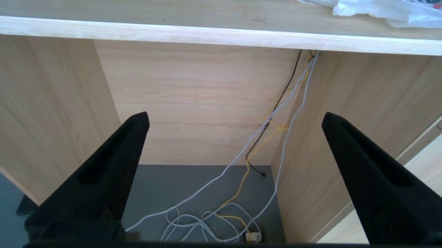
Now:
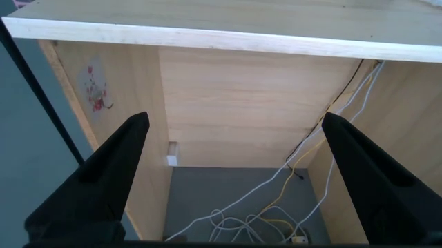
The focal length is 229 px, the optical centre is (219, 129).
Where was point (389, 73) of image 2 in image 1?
[322, 66]
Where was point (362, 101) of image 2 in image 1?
[305, 96]
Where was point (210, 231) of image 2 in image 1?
[164, 228]
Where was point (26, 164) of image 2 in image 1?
out of view
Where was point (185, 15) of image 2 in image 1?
out of view
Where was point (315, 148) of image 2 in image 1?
[274, 145]
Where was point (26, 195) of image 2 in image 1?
out of view
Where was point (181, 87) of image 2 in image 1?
[125, 84]
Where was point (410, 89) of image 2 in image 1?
[336, 81]
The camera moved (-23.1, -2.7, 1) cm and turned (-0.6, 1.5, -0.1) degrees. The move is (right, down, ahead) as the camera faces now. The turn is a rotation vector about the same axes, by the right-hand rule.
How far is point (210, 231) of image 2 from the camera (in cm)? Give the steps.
Same point in image 1: (164, 228)
Lens distortion: small
With the camera's turn undone = (164, 228) rotated by (0.6, -1.5, 0.1) degrees = (158, 226)
Disparity in x = 158 − 210 = -52 px
Pixels from centre = 158 − 219 = -61 px
Depth = (focal length × move right − pixels from centre × move ahead) / disparity = (229 × (-23.1) − (-61) × 1) / (-52) = (-5289.9 − (-61)) / (-52) = -5228.9 / (-52) = 100.6 cm
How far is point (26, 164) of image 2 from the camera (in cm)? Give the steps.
Same point in image 1: out of view, so can't triangulate
Estimated depth ≈ 113.9 cm
